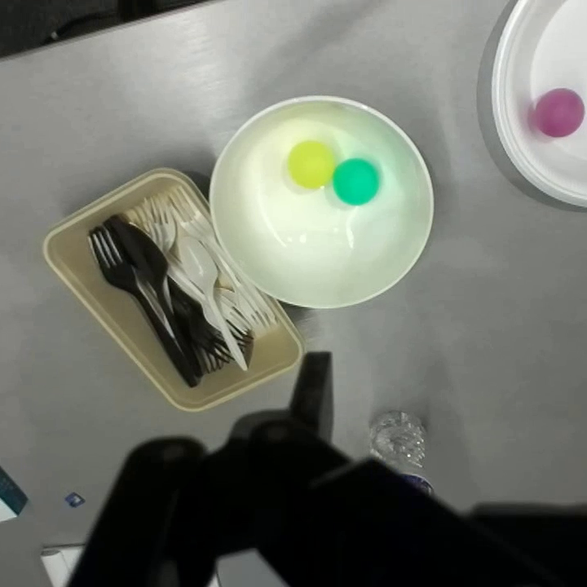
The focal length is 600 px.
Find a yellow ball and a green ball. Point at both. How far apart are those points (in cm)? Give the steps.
Yellow ball: at (311, 163), depth ≈ 49.4 cm
Green ball: at (356, 181), depth ≈ 49.8 cm
Gap in the image plane ≈ 3.9 cm
Depth gap = 49.8 − 49.4 = 0.4 cm
Total distance = √(gap in the image plane² + depth gap²) = √(3.9² + 0.4²) = 3.9 cm
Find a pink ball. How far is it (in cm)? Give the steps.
Position in the image: (558, 113)
Edge pixels: (534, 103), (581, 122)
Size in the image = √((581 − 534)² + (122 − 103)²) = 51 px
True size ≈ 4.3 cm
Depth = focal length × true size ÷ size in the image = 600 × 4.3 ÷ 51 = 50.6 cm
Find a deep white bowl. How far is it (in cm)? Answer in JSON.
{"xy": [324, 277], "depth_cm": 53.5}
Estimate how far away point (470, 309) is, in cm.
61.1
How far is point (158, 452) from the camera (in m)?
0.11
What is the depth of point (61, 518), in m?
0.73
